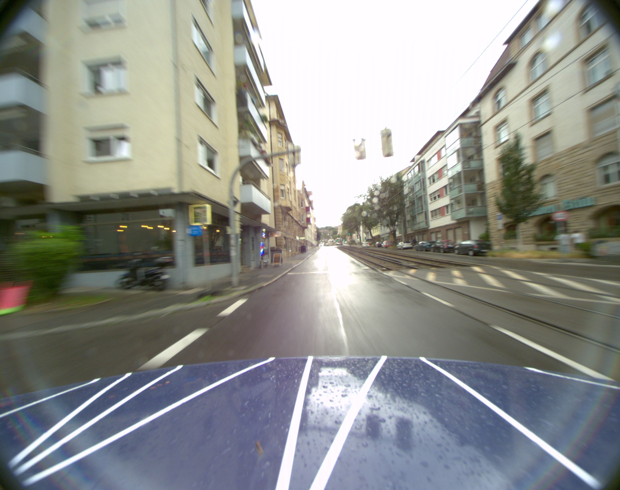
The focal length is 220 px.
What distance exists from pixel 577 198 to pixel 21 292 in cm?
2915

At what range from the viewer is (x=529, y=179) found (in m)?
15.6

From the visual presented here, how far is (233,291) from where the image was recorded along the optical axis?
8605 mm

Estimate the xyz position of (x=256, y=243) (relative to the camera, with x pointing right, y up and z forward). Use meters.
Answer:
(-4.14, 0.32, 16.51)

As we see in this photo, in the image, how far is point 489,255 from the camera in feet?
57.4

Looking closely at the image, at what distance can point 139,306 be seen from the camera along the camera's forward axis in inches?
260

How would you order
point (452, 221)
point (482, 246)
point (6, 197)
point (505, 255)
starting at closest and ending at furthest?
1. point (6, 197)
2. point (505, 255)
3. point (482, 246)
4. point (452, 221)

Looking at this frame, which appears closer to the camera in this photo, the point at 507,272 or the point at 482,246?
the point at 507,272

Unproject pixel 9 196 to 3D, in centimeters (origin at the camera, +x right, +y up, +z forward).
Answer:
(-1211, 205, 875)

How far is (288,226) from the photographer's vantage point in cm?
3050

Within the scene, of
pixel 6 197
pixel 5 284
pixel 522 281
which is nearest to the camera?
pixel 5 284

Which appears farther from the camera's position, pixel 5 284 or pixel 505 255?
pixel 505 255

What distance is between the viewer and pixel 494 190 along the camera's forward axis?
891 inches

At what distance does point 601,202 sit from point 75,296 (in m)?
27.9

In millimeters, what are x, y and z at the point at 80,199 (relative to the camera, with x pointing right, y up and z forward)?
(-9298, 1944, 8792)

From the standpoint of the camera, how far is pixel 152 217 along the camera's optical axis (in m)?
10.6

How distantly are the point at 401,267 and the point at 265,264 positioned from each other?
10877 mm

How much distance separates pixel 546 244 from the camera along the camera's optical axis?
17572 millimetres

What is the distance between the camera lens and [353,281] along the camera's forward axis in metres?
10.7

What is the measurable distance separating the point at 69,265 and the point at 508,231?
101 feet

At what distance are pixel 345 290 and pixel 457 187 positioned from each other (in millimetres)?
29165

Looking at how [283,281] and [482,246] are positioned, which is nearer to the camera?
[283,281]

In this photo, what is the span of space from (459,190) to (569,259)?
17.0m
